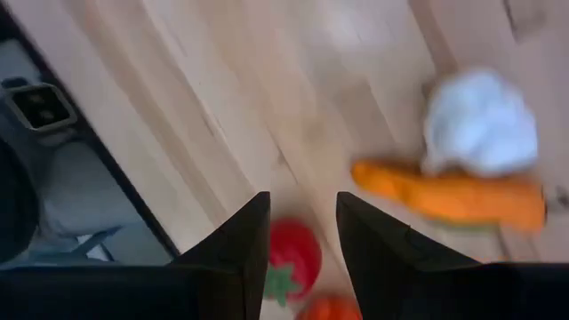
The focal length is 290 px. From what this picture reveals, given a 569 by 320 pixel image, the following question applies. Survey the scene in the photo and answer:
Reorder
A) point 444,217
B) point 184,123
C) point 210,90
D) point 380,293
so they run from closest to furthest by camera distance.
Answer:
point 380,293 < point 444,217 < point 210,90 < point 184,123

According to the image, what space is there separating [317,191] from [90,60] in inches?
9.96

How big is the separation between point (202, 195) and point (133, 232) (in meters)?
0.129

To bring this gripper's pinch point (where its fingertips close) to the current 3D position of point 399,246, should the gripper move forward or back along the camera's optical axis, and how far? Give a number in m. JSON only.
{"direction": "back", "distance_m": 0.043}

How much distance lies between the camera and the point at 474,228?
0.222 m

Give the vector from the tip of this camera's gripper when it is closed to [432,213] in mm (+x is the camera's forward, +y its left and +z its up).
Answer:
(88, -91, -19)

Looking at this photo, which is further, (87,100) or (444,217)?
(87,100)

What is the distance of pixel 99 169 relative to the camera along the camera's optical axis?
32.9cm

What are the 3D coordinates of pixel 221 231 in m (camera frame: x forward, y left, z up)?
(0.074, 0.016, -0.019)

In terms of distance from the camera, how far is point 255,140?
25.6 cm

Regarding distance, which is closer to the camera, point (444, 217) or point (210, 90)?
point (444, 217)

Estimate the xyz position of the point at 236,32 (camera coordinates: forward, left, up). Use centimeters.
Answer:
(22.5, 3.6, 9.8)

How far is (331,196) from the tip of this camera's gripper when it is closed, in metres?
0.147

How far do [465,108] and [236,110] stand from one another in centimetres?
16.9

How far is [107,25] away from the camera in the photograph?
26.0 cm

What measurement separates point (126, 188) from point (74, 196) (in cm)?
7.6

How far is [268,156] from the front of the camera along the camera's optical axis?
0.844 feet

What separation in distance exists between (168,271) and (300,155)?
8.42 inches

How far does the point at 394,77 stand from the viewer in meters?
0.201

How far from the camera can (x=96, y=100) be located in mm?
298

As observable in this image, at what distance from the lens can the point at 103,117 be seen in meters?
0.304

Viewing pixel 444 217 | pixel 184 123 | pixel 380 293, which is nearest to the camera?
pixel 380 293

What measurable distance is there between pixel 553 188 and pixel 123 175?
1.268 ft

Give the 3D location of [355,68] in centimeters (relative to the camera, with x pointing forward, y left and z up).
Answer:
(20.7, -5.1, 6.4)

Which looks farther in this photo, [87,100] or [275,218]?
[87,100]

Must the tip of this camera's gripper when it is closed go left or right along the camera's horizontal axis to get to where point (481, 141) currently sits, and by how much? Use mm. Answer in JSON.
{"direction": "right", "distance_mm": 93}

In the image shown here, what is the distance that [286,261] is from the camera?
22.4cm
